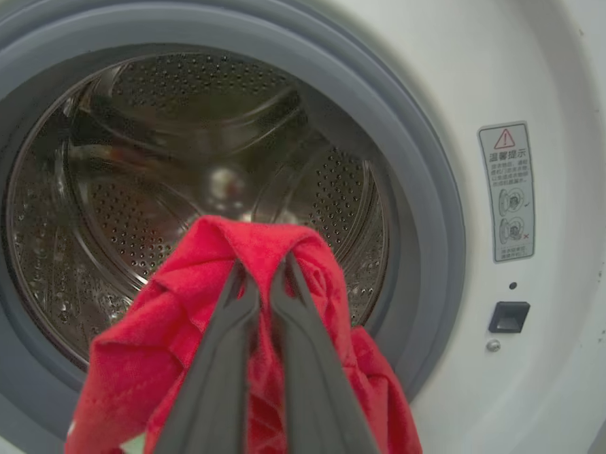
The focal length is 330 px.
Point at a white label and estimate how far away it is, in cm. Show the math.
Location: (505, 136)
Edge pixels: (490, 194), (532, 189)
Apparent size = sqrt((532 - 490)^2 + (194 - 189)^2) = 42 px
Real size: about 2.3 cm
Distance = focal length * real size / apparent size = 330 * 2.3 / 42 = 18.1 cm
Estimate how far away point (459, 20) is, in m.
0.151
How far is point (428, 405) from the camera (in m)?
0.226
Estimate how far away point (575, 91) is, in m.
0.152
